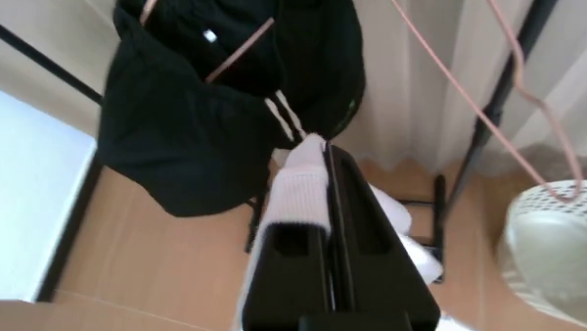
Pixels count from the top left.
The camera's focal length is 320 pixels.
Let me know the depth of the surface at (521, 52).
13.2in
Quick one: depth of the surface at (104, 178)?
74.3in
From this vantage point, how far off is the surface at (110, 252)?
64.7in
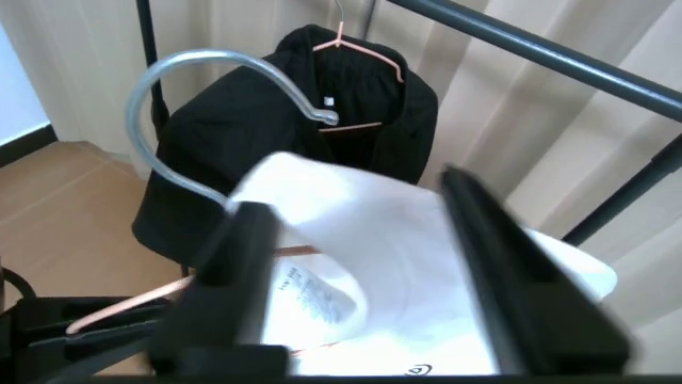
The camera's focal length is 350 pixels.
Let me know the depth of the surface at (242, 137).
18.9in
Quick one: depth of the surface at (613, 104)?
21.9in
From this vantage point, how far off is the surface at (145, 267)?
54.0in
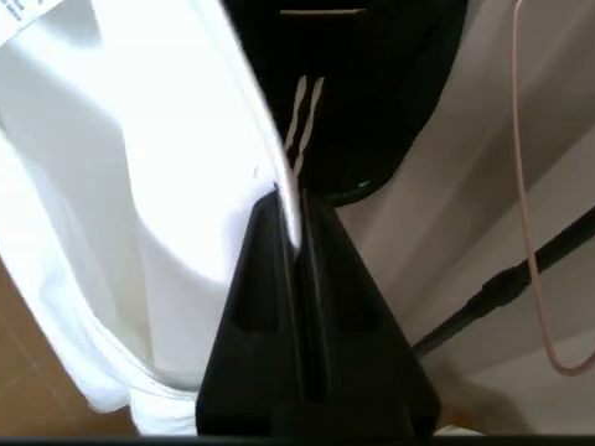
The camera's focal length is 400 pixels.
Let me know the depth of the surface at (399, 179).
33.2in
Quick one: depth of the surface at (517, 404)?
42.8in
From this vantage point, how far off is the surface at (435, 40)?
20.2in
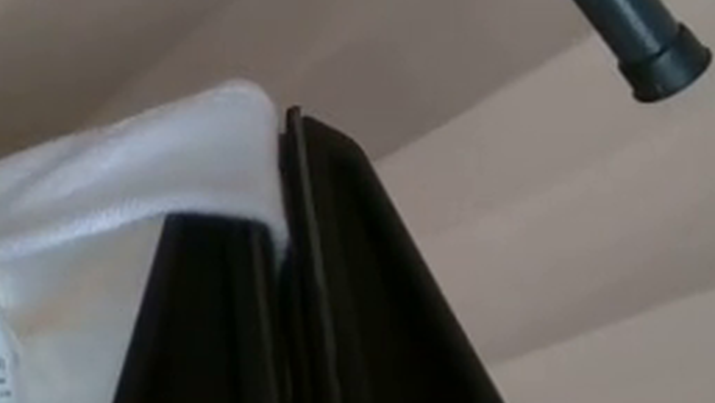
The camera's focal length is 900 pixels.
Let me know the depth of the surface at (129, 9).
26.6in
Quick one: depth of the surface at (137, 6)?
26.5in
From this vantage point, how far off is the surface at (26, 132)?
31.2in
